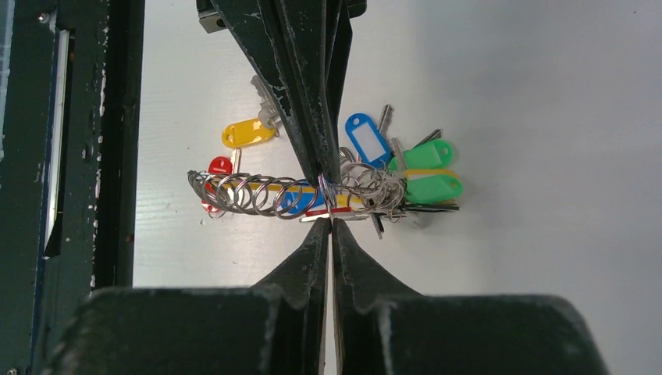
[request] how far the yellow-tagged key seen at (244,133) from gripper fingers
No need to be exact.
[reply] 17 centimeters.
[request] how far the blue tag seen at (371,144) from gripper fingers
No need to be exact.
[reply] 13 centimeters.
